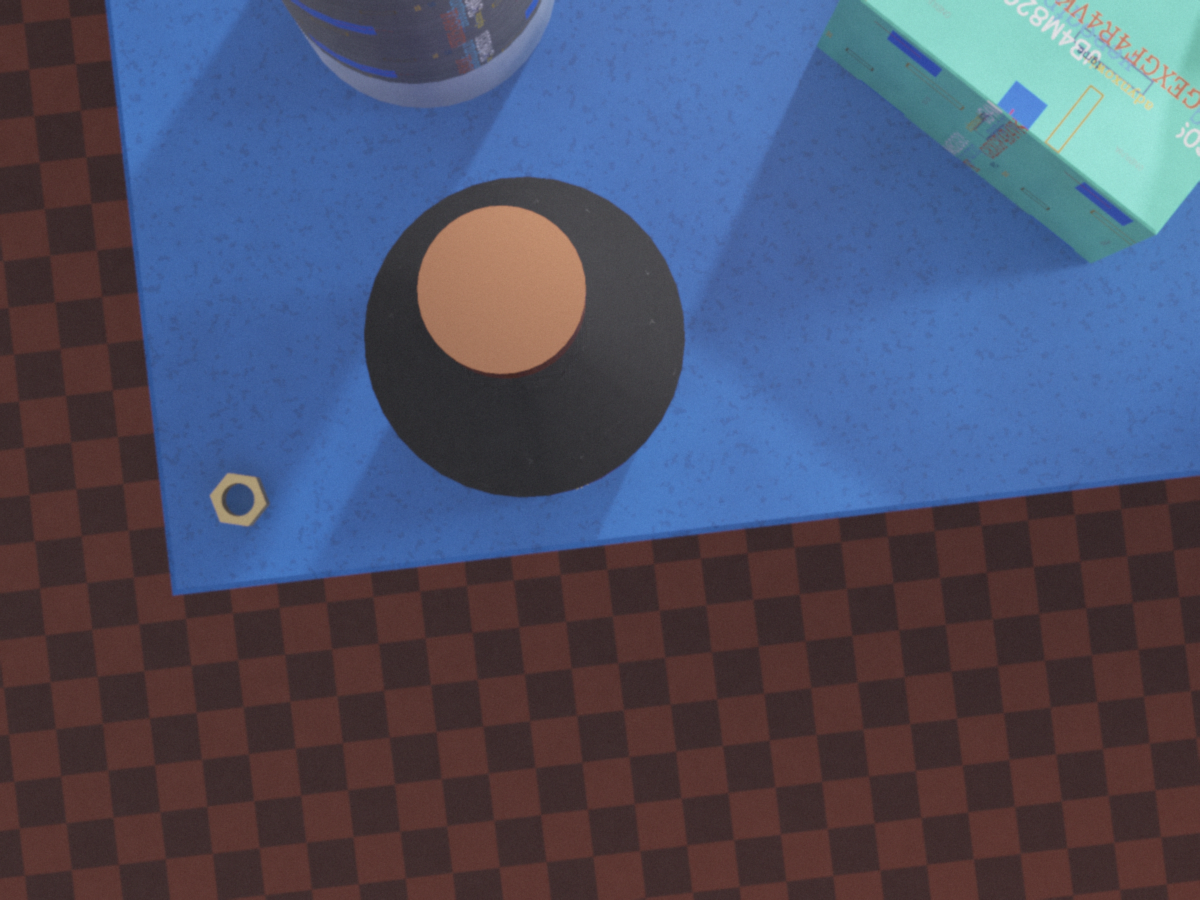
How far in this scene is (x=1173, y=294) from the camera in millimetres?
656

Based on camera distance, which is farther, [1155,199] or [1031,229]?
[1031,229]

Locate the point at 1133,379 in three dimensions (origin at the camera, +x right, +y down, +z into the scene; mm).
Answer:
(176, -23, 655)

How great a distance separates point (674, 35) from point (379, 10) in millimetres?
161

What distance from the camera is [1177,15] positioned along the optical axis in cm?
57.9

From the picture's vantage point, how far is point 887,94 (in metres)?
0.647

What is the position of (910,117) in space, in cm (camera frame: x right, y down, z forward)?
(10.2, -10.9, 65.2)

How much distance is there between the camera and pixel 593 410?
43.8 centimetres

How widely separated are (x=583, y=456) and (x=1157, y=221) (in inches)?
8.60

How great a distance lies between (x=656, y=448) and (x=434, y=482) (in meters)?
0.074

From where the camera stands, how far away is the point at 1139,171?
578mm

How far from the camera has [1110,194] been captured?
578 millimetres

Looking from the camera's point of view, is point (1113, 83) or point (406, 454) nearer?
point (1113, 83)

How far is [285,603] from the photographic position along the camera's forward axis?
1465 mm

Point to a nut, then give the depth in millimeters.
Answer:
[222, 504], 646 millimeters

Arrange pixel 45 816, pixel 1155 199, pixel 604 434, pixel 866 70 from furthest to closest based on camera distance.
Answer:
pixel 45 816 → pixel 866 70 → pixel 1155 199 → pixel 604 434

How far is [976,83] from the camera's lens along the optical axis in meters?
0.578

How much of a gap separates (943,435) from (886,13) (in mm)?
147
